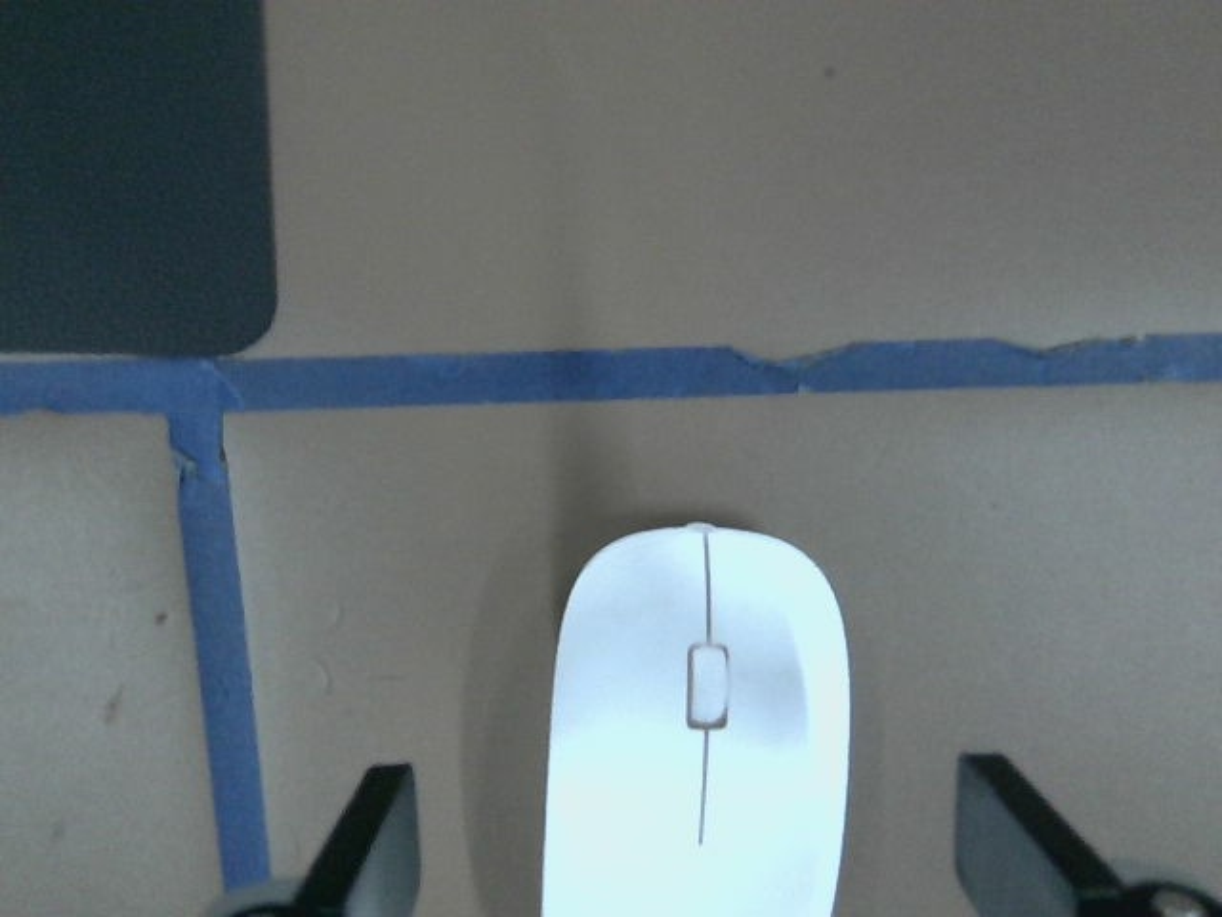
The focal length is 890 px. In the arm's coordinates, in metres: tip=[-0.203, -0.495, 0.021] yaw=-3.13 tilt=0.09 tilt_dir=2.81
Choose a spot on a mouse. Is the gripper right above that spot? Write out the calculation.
Mouse: at (697, 746)
Spot straight below the gripper: (676, 767)
Offset right in the image ≈ 0.003 m
Offset up in the image ≈ 0.004 m
Image right, in the arm's axes = (cos(yaw), sin(yaw)) = (cos(-3.13), sin(-3.13)) = (-1.000, -0.012)
Image up, in the arm's axes = (-sin(yaw), cos(yaw)) = (0.012, -1.000)
Move = offset right × image right + offset up × image up = 0.003 × (-1.000, -0.012) + 0.004 × (0.012, -1.000) = (-0.003, -0.004) m
Target = tip + move = (-0.203, -0.495) + (-0.003, -0.004) = (-0.206, -0.499) m
Distance to move = √((-0.003)² + (-0.004)²) = 0.005 m
Lined up (within 0.02 m)? 0.005 < 0.02, so yes
